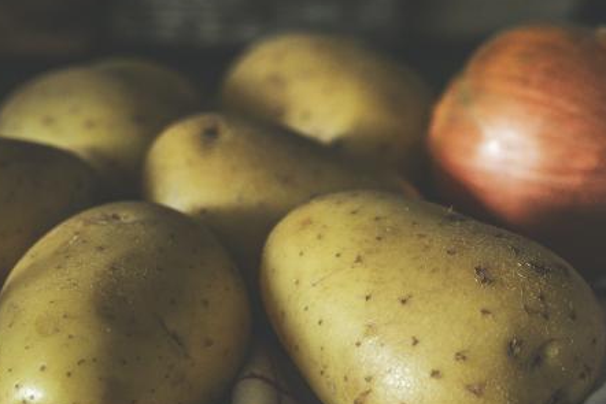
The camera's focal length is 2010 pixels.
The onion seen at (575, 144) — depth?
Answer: 0.527 meters
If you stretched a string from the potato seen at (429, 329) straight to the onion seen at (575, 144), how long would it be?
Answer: 0.100 meters
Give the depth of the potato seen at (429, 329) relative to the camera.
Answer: 0.449 meters
